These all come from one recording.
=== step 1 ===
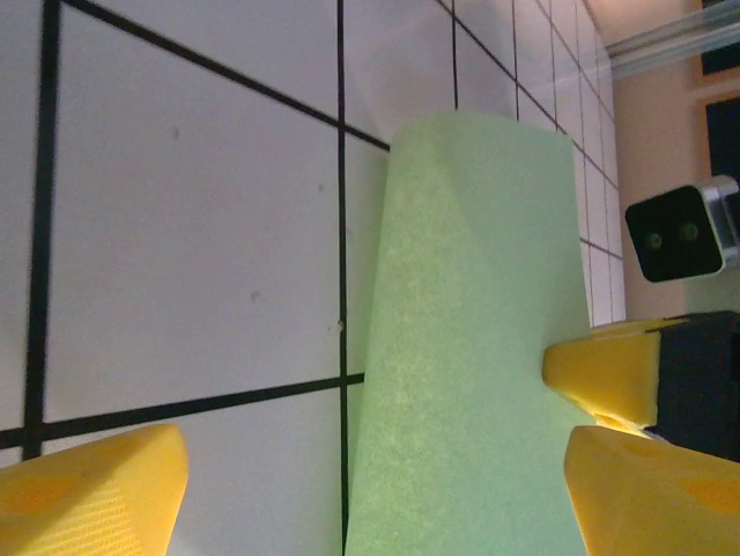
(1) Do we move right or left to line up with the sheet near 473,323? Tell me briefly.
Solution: Looks like right.
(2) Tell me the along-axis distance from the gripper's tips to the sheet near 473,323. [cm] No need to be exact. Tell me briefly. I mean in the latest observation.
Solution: Around 8 cm forward.
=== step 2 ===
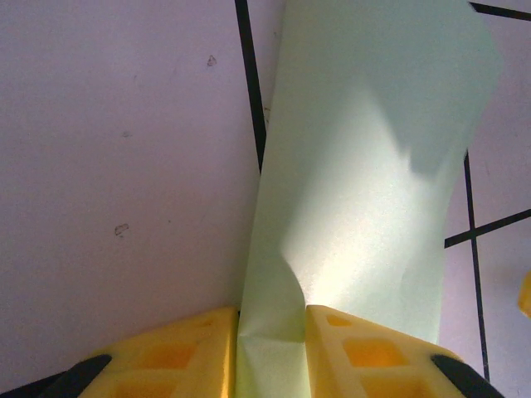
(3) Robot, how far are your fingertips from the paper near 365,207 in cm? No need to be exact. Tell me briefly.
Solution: Estimated at 5 cm.
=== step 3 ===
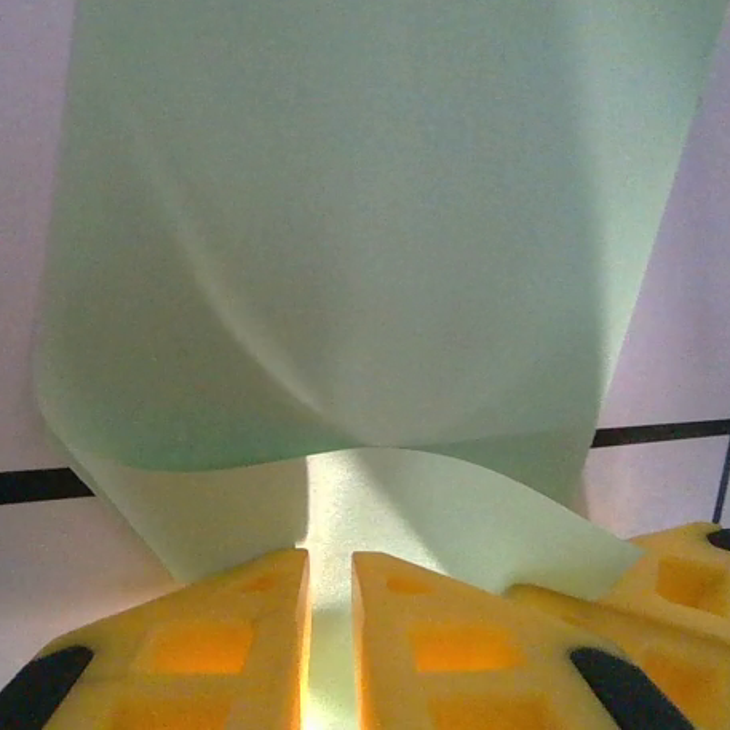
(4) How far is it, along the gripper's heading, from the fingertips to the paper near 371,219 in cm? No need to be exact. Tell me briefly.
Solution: Approximately 2 cm.
